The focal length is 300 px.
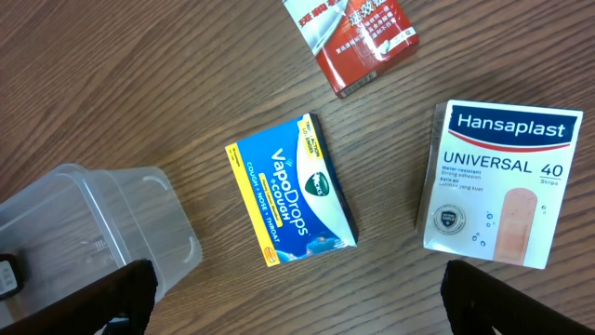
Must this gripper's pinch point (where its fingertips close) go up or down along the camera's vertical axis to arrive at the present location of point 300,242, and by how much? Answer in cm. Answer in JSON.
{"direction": "down", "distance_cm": 2.9}

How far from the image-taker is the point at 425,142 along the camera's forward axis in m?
0.245

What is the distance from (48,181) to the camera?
0.726 feet

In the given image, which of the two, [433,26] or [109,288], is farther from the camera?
[433,26]

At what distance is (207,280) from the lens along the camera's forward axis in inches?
12.33

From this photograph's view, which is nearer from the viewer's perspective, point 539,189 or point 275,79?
point 539,189

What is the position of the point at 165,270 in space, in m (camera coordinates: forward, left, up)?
(0.252, 0.108, -0.087)

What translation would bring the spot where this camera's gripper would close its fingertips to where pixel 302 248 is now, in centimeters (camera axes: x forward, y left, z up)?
(15.8, -0.7, -3.4)

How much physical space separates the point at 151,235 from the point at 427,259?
0.234m

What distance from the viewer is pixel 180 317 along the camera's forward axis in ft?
1.074

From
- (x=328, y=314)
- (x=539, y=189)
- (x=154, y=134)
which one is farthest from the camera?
(x=154, y=134)

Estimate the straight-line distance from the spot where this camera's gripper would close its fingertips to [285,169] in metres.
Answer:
0.156

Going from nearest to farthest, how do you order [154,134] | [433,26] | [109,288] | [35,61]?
[109,288] < [433,26] < [154,134] < [35,61]

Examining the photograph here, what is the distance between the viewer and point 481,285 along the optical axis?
2.97 inches

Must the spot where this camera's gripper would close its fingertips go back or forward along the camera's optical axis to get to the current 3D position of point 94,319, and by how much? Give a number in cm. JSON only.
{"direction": "back", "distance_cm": 2.7}

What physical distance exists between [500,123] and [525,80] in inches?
2.18

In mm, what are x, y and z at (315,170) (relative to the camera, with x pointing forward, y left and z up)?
(240, -17, -4)

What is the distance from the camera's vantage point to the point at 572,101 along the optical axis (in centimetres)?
21.6

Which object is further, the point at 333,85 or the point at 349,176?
the point at 349,176

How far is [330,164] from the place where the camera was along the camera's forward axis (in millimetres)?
258

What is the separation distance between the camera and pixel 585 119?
215mm

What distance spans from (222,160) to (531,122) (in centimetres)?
24.6

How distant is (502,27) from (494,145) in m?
0.094

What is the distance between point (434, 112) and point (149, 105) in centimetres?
27.2

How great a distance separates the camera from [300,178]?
0.802 feet

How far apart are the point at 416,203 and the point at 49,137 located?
0.405 metres

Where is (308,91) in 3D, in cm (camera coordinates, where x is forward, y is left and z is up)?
(26.6, -1.2, 6.5)
